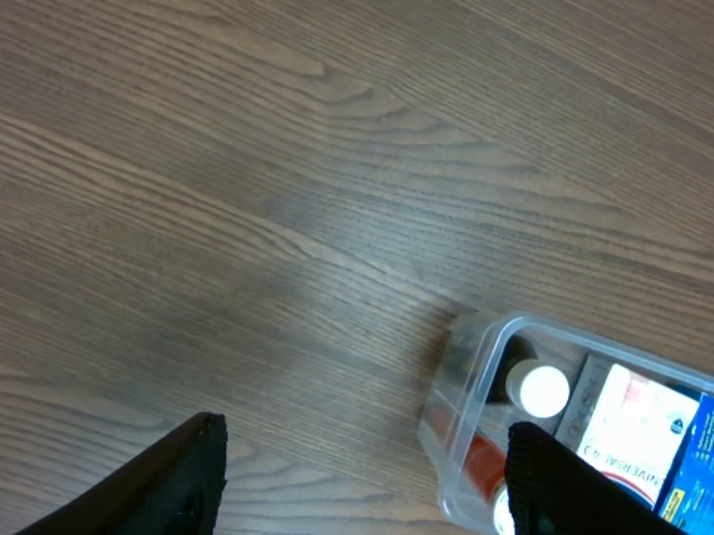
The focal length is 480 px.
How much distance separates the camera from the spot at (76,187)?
roughly 33.5 centimeters
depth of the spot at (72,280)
roughly 33.6 centimeters
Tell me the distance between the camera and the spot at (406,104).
roughly 36.7 centimeters
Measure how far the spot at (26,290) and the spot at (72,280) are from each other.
roughly 3.0 centimeters
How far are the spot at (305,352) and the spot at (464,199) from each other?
roughly 17.0 centimeters
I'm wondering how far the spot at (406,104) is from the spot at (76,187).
roughly 24.4 centimeters
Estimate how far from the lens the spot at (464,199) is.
roughly 37.6 centimeters
